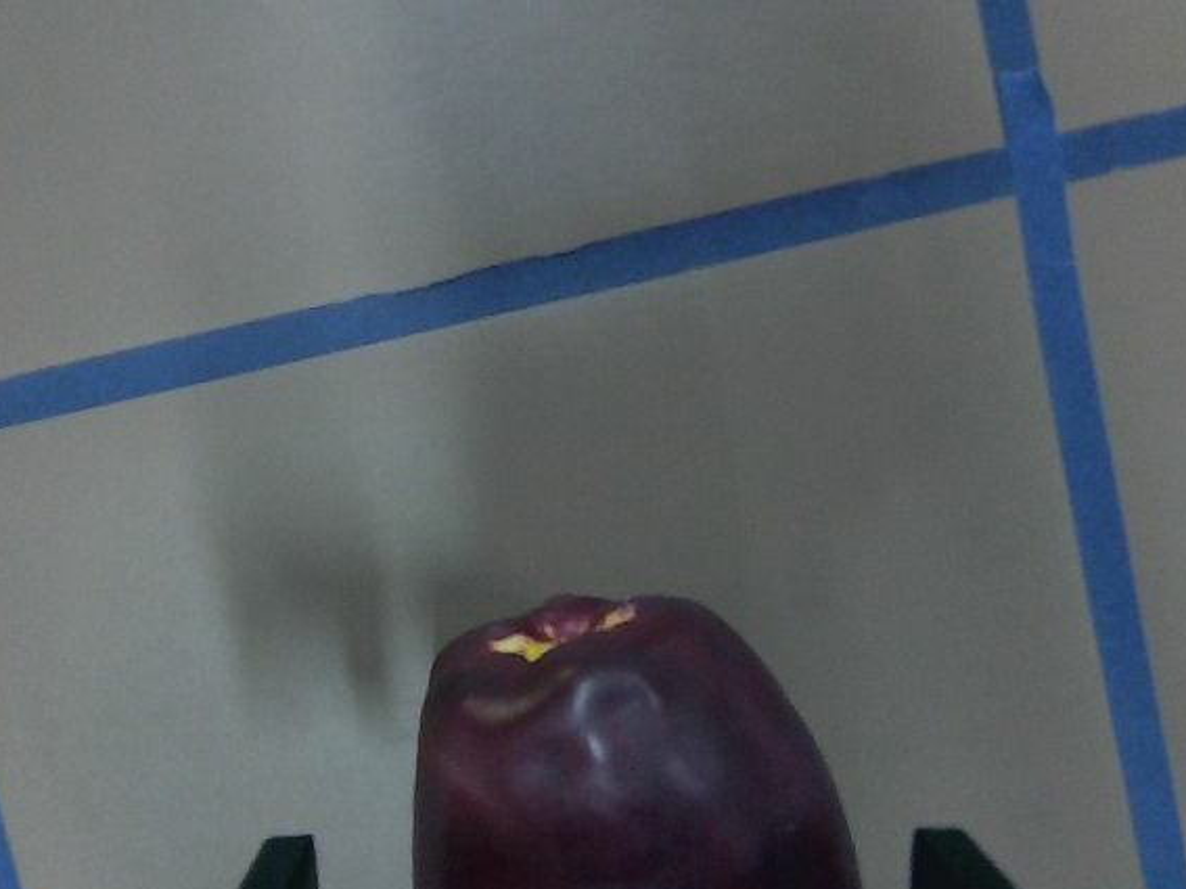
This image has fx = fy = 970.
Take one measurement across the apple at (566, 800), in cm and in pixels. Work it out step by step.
Actual span ≈ 7.5 cm
Opposite edges: (415, 800), (839, 800)
Apparent span = 839 - 415 = 424 px
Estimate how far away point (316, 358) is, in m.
0.191
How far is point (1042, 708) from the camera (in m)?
0.197
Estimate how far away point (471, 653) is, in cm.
17.4
